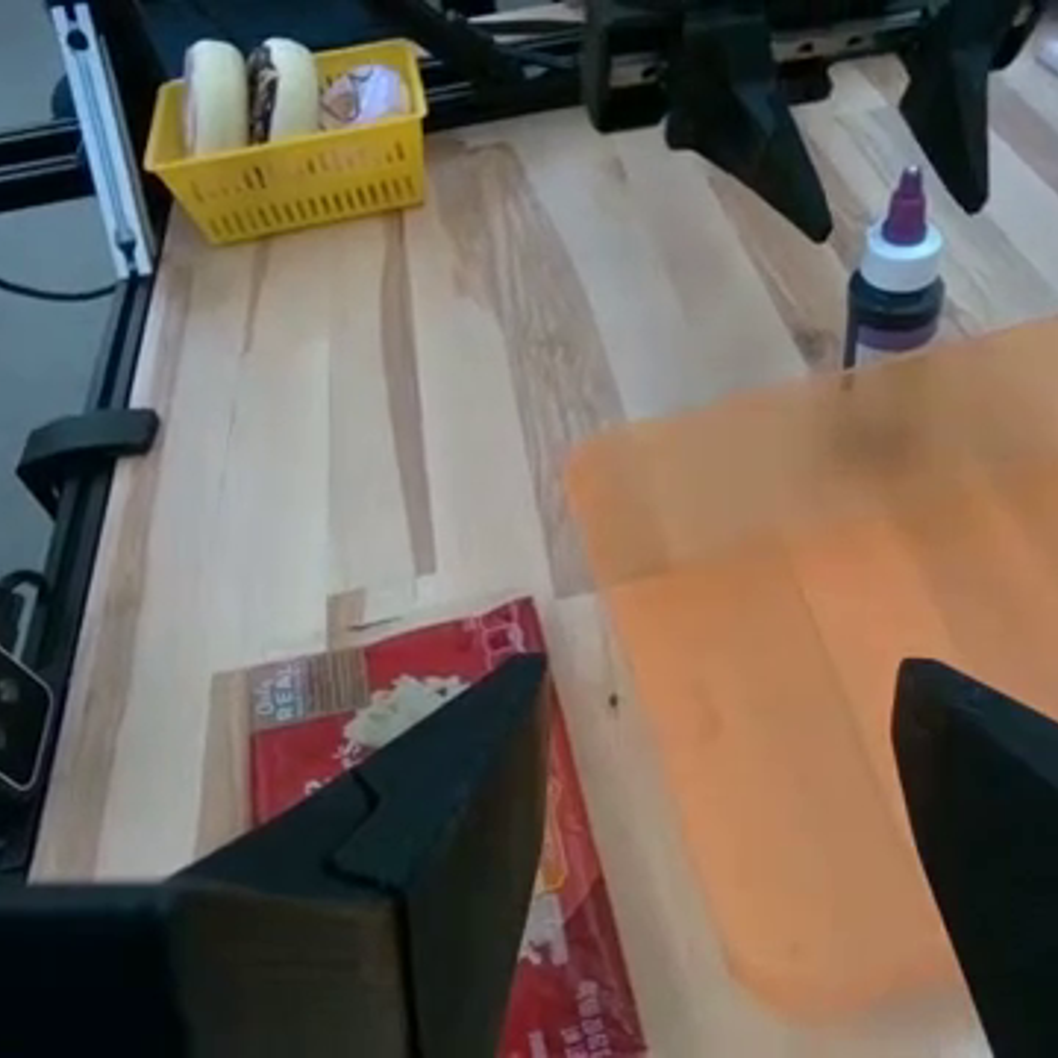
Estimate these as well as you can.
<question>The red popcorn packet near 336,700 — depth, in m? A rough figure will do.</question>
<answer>0.33 m.</answer>
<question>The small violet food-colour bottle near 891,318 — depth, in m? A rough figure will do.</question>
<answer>0.35 m.</answer>
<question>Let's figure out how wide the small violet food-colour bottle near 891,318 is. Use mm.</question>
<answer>28 mm.</answer>
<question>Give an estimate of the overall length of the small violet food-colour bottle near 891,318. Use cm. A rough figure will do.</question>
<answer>7 cm.</answer>
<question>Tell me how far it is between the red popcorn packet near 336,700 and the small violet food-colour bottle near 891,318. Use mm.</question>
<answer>241 mm.</answer>
